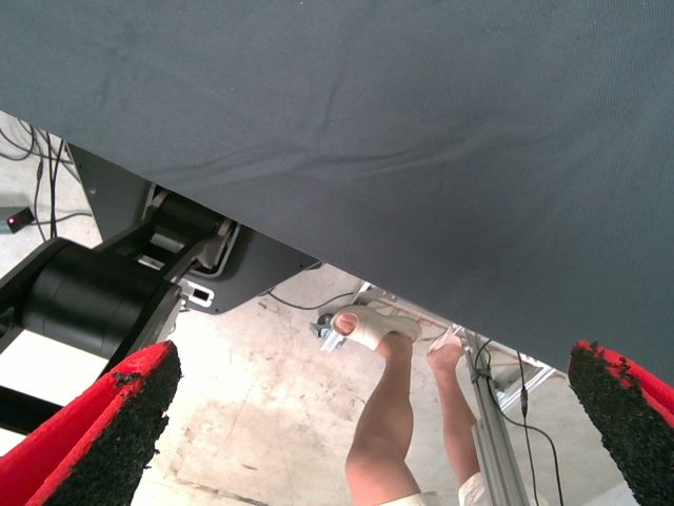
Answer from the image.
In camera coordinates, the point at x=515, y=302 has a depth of 302 millimeters.
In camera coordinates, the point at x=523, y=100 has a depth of 230 millimeters.
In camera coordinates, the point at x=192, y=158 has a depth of 261 millimeters.
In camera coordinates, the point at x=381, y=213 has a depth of 272 millimeters.
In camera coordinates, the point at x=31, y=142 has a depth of 999 millimeters.
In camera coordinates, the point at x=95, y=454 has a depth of 64 millimeters.
